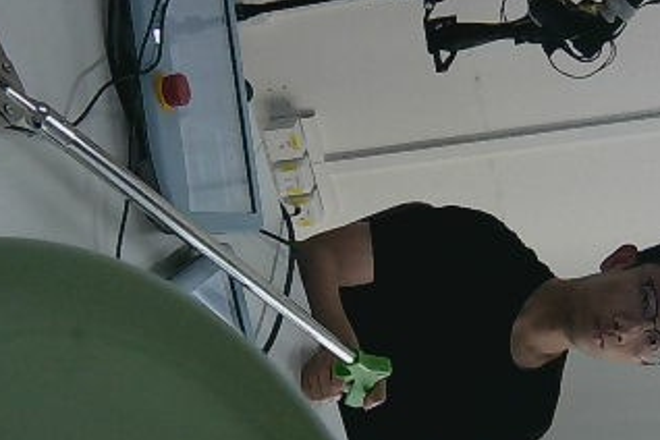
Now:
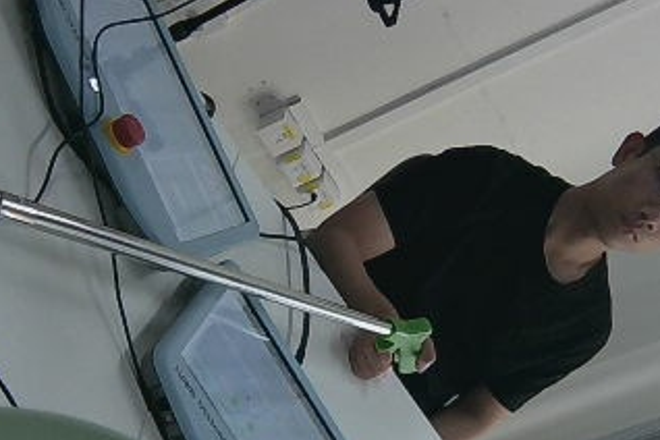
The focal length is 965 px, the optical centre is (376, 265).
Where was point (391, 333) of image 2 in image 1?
[353, 362]
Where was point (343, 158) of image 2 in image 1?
[337, 183]
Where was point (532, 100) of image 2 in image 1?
[533, 185]
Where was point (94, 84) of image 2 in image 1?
[156, 35]
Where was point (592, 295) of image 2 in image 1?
[543, 387]
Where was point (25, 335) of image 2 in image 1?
hidden
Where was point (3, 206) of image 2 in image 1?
[45, 121]
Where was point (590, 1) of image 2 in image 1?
[616, 110]
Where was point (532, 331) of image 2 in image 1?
[477, 402]
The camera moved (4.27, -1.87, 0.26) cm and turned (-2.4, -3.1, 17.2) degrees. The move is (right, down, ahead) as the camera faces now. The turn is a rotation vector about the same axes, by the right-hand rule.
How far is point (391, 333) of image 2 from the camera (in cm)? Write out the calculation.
Match in image 1: (353, 362)
Lens distortion: small
With the camera's turn undone = (353, 362) rotated by (2.4, 3.1, -17.2) degrees = (428, 317)
Parallax in x = 428 - 391 = 37 px
Pixels from centre = 428 - 376 = 52 px
Depth = (focal length · move right - pixels from centre · move ahead) / parallax = (965 · 4.27 - 52 · 0.26) / 37 = (4120.55 - 13.52) / 37 = 4107.03 / 37 = 111.0 cm
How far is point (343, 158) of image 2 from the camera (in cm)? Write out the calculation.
Match in image 1: (337, 183)
Lens distortion: small
With the camera's turn undone = (337, 183) rotated by (2.4, 3.1, -17.2) degrees = (360, 150)
Parallax in x = 360 - 343 = 17 px
Pixels from centre = 360 - 376 = -16 px
Depth = (focal length · move right - pixels from centre · move ahead) / parallax = (965 · 4.27 - (-16) · 0.26) / 17 = (4120.55 - (-4.16)) / 17 = 4124.71 / 17 = 242.6 cm
